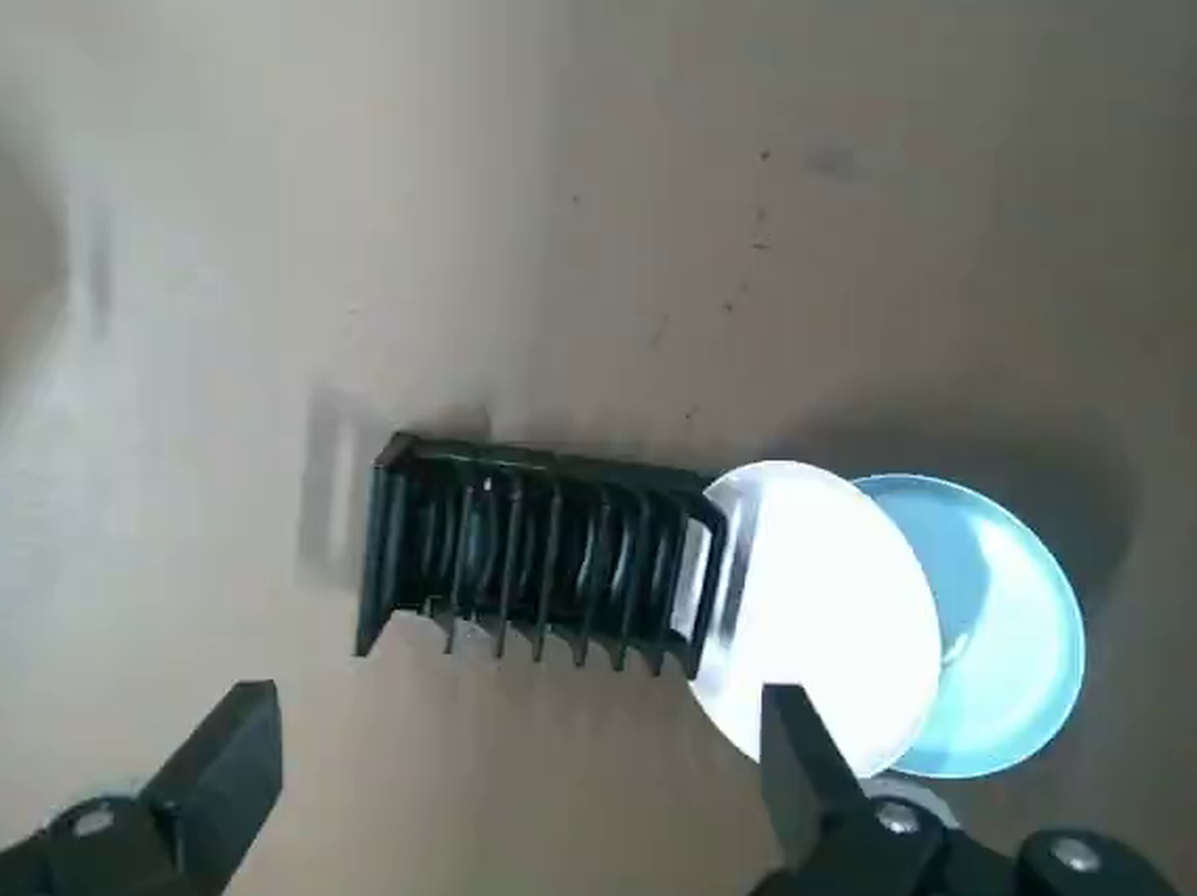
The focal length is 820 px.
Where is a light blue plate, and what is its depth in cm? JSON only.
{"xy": [1015, 644], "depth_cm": 48.5}
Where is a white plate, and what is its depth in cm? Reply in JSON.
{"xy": [827, 611], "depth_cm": 47.4}
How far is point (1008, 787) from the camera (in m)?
0.60
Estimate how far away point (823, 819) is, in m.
0.10
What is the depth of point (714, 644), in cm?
52.1
